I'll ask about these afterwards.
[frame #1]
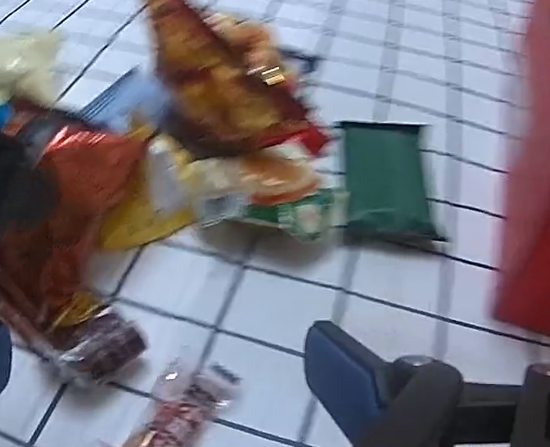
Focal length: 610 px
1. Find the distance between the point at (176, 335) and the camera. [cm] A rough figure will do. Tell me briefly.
I'd estimate 26 cm.
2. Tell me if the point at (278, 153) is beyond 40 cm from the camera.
No
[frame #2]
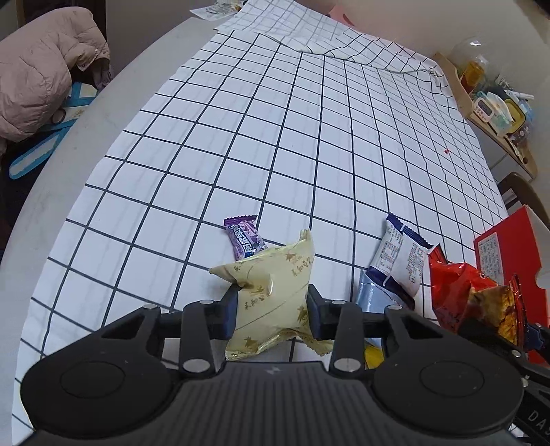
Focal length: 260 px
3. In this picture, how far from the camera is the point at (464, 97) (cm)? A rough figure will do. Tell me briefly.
I'd estimate 55 cm.
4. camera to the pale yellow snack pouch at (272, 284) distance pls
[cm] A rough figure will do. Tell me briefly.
I'd estimate 13 cm.
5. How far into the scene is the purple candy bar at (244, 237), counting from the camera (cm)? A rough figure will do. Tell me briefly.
Roughly 21 cm from the viewpoint.
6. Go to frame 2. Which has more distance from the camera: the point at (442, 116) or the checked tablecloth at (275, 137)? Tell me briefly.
My answer is the point at (442, 116).
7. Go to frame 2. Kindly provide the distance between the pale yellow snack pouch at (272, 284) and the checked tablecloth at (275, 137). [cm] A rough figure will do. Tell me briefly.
roughly 20 cm
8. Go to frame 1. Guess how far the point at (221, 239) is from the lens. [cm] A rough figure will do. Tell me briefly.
The depth is 29 cm.
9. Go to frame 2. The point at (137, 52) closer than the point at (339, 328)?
No
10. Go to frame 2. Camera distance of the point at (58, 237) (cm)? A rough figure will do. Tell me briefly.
It's roughly 17 cm from the lens.
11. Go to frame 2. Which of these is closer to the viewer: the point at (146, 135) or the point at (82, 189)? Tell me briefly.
The point at (82, 189), by the look of it.
